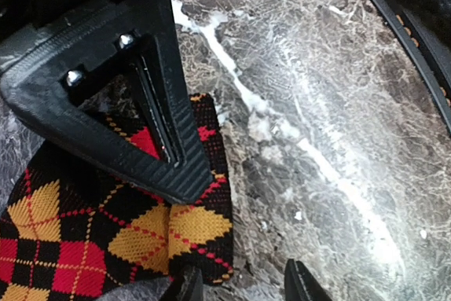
The distance from the gripper fingertips to the argyle sock is what, in m? -> 0.085 meters
